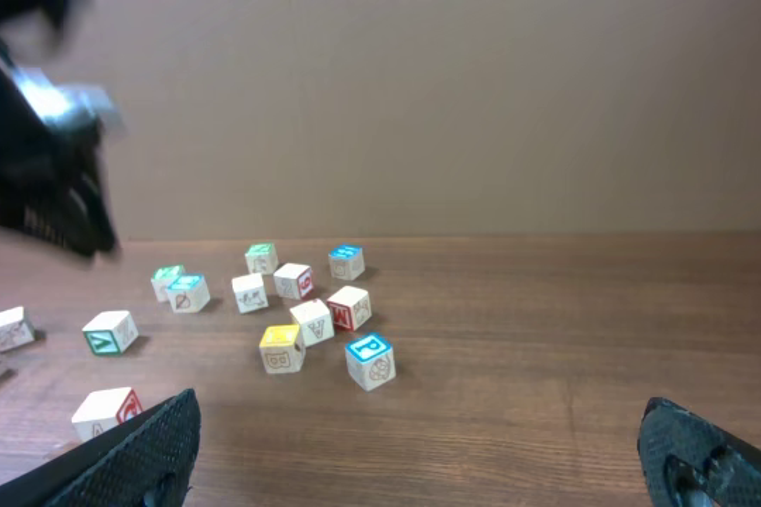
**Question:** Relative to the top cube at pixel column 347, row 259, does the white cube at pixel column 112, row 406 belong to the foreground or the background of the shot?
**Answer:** the foreground

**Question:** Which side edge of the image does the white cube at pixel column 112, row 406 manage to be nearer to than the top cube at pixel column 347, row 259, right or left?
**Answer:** left

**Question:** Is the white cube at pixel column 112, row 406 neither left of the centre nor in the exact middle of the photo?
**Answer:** no

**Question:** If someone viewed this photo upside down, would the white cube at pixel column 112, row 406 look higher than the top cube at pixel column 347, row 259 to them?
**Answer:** yes

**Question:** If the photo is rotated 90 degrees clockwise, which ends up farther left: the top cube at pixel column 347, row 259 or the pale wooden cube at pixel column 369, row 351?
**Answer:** the pale wooden cube

